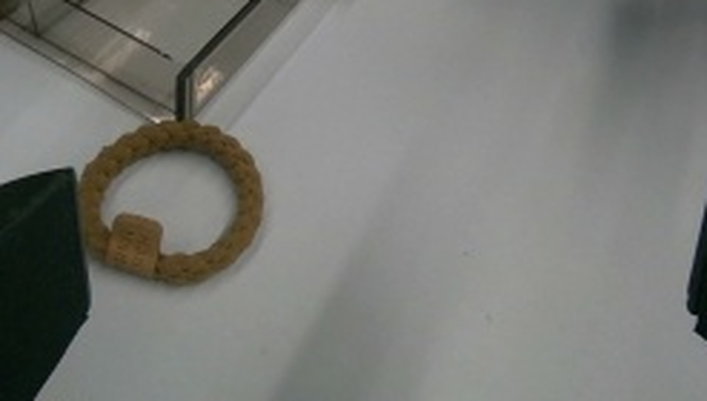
> How far does point (233, 390) lie from the point of view of this shot? Tell me briefly.
The distance from the camera to point (233, 390) is 6.8 inches.
> Point (253, 147) — depth? Tell me briefly.
The camera depth at point (253, 147) is 8.4 inches.
> In this picture, how far from the camera is point (207, 247)? Tell me briefly.
From the lens, point (207, 247) is about 7.5 inches away.
> camera to point (190, 136) distance pls
Tell me briefly.
The z-distance from the camera to point (190, 136) is 7.8 inches.
